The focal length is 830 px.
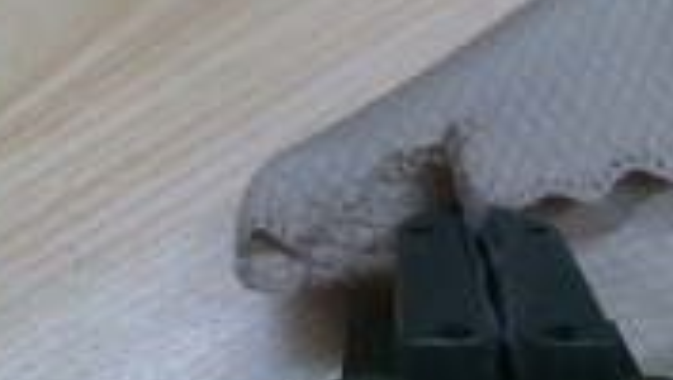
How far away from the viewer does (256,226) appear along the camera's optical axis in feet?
0.316

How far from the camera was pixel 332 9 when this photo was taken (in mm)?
146

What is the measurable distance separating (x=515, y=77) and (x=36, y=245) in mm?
77

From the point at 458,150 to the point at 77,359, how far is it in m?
0.064

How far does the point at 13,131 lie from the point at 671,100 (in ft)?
0.338

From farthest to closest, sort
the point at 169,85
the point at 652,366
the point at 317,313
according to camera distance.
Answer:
the point at 169,85, the point at 317,313, the point at 652,366

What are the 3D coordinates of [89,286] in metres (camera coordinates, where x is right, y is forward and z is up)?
(-0.037, 0.126, -0.015)

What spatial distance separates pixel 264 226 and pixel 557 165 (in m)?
0.036

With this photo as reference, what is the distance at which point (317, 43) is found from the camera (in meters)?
0.144

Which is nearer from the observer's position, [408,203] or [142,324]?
[408,203]

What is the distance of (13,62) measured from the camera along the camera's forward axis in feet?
0.482

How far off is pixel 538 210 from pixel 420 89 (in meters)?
0.022

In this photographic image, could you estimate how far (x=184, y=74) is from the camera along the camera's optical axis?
0.143 m

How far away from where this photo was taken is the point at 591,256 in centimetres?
10.3

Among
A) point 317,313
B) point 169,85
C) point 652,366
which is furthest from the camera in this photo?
point 169,85

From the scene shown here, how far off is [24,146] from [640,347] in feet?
0.330

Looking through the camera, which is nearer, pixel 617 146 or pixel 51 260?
pixel 617 146

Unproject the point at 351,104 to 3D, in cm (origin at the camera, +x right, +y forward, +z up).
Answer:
(0.3, 13.7, 1.4)

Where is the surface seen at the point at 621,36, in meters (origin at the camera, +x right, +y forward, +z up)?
(0.038, 0.108, 0.020)

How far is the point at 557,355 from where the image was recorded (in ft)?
0.239

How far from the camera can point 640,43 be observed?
0.108 meters

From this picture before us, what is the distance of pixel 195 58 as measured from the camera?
14.4 centimetres
